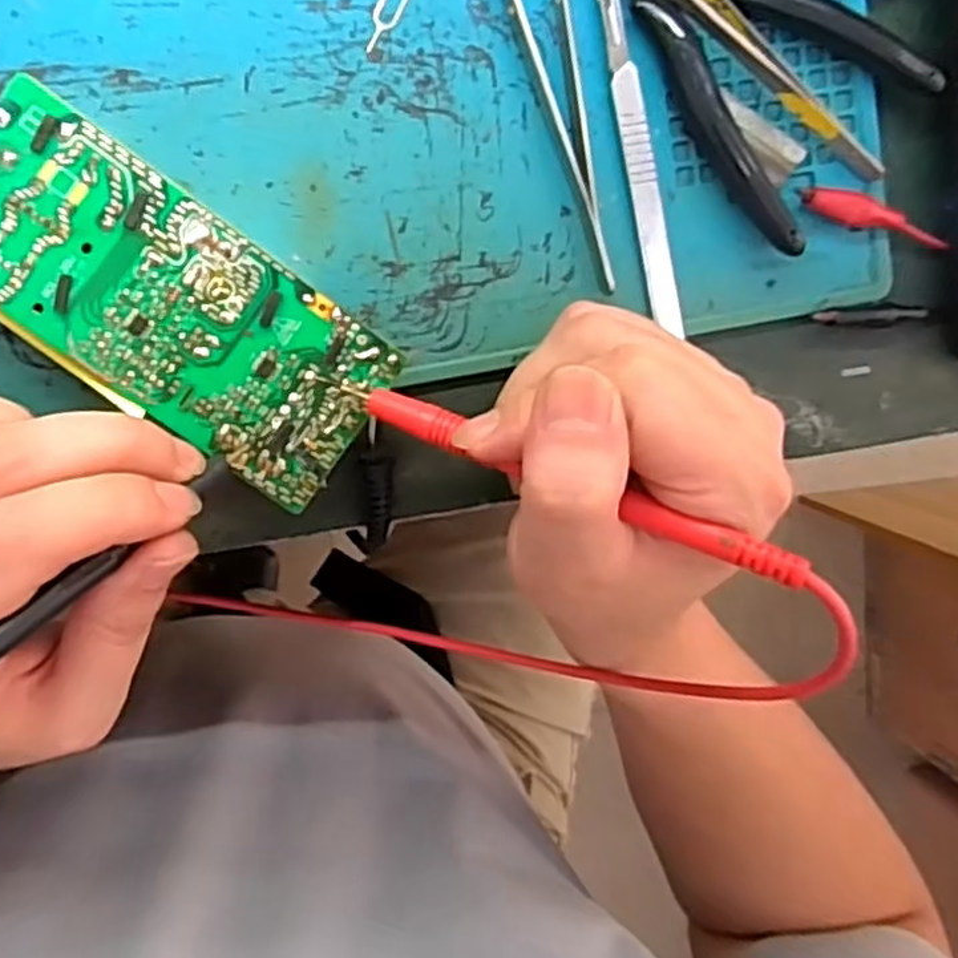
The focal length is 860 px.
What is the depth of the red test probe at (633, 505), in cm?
21.9
